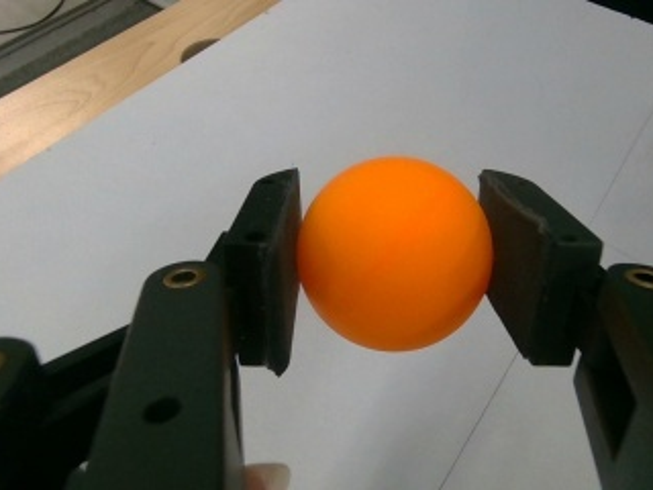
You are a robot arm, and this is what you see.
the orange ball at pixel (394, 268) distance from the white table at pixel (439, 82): 11 in.
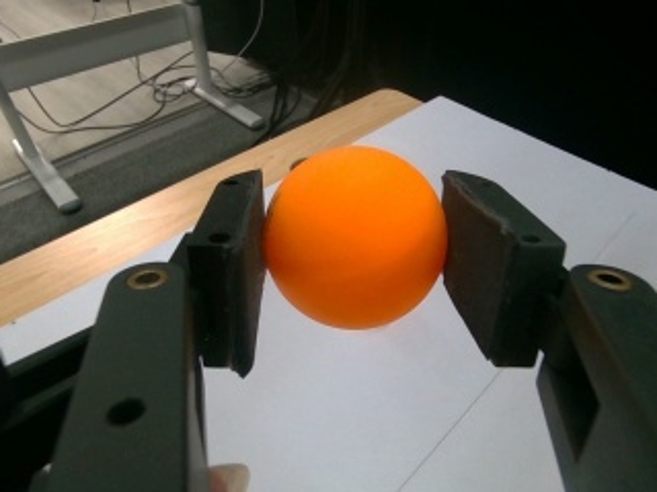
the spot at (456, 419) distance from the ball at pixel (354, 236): 10 in.
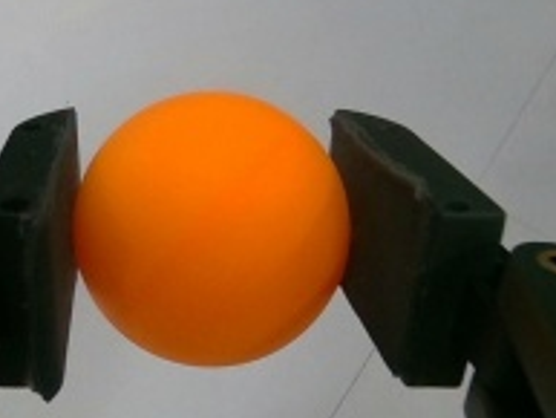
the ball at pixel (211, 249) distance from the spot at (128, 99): 10 in.
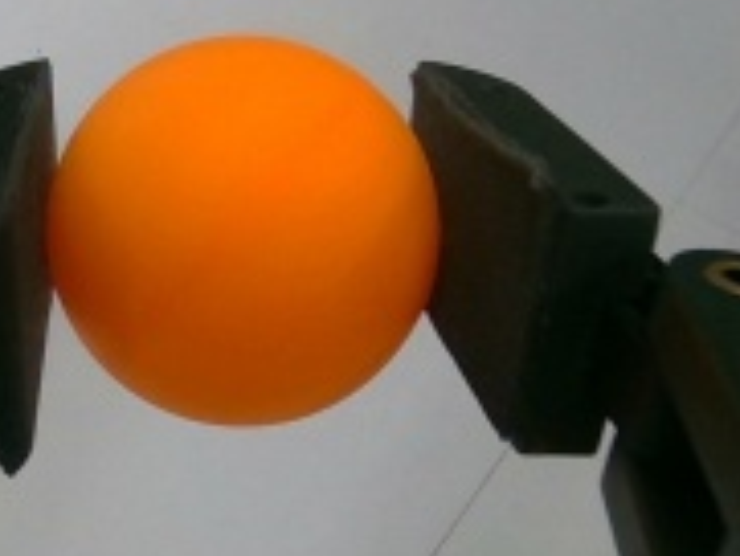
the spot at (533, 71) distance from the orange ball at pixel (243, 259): 12 in.
